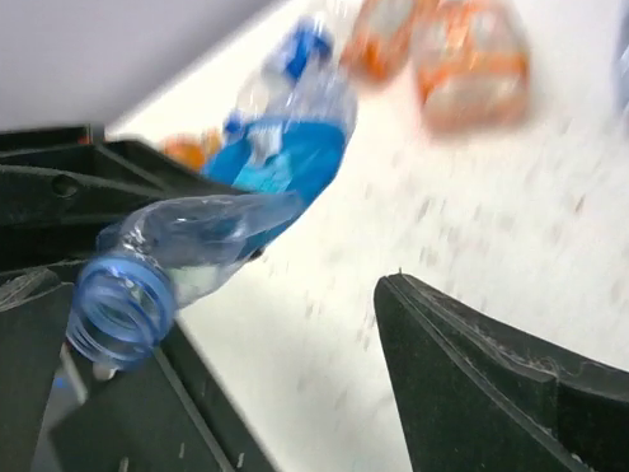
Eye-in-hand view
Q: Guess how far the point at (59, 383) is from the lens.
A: It's roughly 0.556 metres from the lens.
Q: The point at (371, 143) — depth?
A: Roughly 0.629 metres from the viewpoint.
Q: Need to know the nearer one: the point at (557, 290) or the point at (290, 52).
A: The point at (557, 290) is in front.
